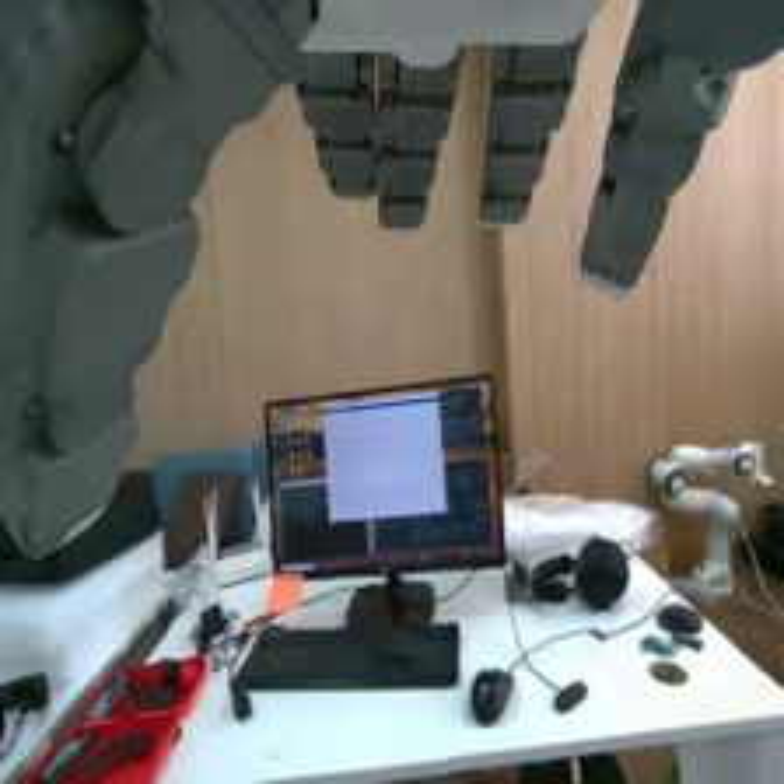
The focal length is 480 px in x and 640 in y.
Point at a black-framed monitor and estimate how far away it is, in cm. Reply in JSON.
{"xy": [386, 474], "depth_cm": 109.0}
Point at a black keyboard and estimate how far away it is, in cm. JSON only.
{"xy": [351, 656], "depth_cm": 94.9}
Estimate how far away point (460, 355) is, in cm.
271.1
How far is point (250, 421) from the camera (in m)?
2.711
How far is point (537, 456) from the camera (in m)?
2.338
